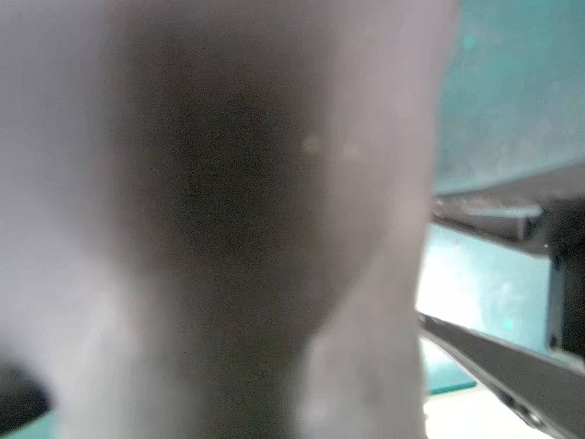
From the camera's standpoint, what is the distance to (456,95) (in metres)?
0.263

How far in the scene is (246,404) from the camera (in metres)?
0.091

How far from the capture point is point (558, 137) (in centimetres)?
26.6

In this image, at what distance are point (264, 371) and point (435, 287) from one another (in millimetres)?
264

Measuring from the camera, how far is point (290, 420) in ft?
0.218

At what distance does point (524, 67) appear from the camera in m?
0.262

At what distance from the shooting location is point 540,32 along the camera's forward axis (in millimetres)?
259

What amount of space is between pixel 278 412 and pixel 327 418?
0.026 meters

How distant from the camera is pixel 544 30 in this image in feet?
0.850

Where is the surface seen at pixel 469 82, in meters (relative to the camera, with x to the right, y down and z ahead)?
(0.181, -0.132, 0.263)

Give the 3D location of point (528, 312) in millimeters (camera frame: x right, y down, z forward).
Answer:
(249, 91, 278)

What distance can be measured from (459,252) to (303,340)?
245 mm

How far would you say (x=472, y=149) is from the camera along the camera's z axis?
0.268 metres

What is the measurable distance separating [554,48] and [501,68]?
5.1 cm

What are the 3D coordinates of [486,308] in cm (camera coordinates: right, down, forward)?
(20.7, 8.9, 28.0)

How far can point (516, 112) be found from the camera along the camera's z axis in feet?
0.870
